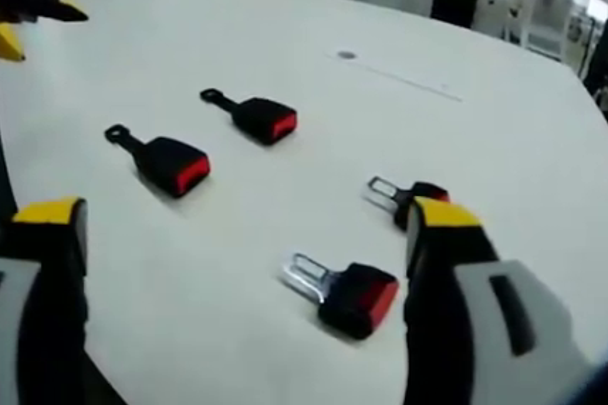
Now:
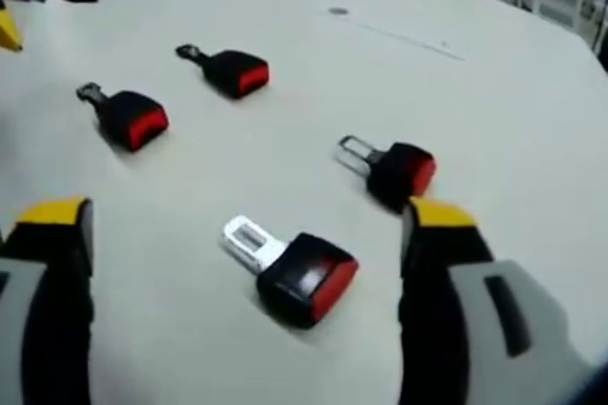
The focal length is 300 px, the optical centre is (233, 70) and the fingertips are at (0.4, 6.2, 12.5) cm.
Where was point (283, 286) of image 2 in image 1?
[343, 308]
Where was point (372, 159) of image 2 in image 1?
[398, 197]
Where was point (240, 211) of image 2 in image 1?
[292, 249]
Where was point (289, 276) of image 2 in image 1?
[346, 299]
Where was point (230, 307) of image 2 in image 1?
[295, 331]
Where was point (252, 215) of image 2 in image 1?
[305, 252]
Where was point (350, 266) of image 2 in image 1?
[394, 285]
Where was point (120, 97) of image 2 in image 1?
[157, 143]
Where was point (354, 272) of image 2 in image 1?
[396, 290]
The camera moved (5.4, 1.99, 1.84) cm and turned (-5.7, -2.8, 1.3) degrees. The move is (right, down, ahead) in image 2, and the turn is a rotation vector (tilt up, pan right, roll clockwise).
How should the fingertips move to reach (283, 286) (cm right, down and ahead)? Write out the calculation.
In image 1: (343, 308)
Lens distortion: too large to triangulate
Depth by eye ≈ 12.7 cm
Right of the camera ≈ 2.7 cm
Down from the camera ≈ 11.5 cm
From the fingertips = (right, down, depth) − fingertips = (2.7, 11.5, 12.7) − (0.4, 6.2, 12.5) = (2.3, 5.3, 0.2) cm
Between the fingers? no
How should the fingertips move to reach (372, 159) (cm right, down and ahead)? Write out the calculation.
In image 1: (398, 197)
Lens distortion: too large to triangulate
Depth by eye ≈ 21.0 cm
Right of the camera ≈ 11.0 cm
Down from the camera ≈ 7.0 cm
From the fingertips = (right, down, depth) − fingertips = (11.0, 7.0, 21.0) − (0.4, 6.2, 12.5) = (10.6, 0.8, 8.5) cm
Between the fingers? no
